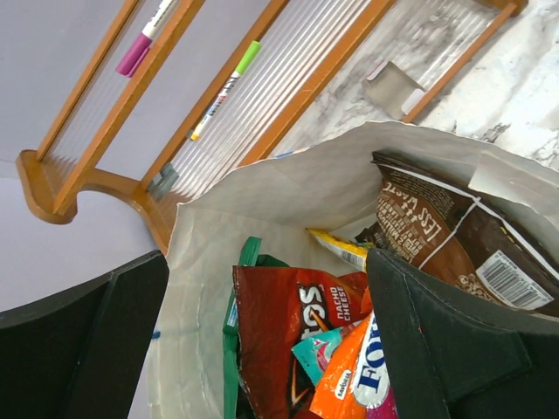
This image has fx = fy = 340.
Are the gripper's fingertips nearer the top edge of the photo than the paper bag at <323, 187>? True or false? false
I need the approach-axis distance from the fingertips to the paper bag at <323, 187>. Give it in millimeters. ~127 mm
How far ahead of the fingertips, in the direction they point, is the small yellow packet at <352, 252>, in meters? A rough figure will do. ~0.14 m
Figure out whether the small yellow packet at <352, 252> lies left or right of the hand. right
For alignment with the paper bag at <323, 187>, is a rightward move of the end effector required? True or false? true
